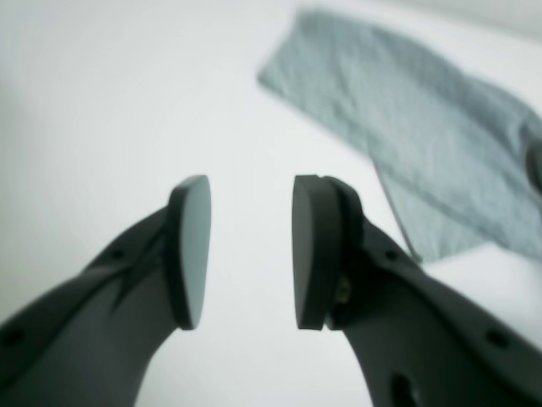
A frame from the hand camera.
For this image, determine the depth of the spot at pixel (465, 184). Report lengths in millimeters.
Around 423 millimeters.
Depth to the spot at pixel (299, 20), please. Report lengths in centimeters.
Roughly 41.7 centimeters from the viewpoint.
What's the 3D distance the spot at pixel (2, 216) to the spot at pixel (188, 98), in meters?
roughly 0.178 meters
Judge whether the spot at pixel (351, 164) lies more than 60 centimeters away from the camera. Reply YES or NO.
NO
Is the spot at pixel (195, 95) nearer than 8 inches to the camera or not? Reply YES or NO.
NO
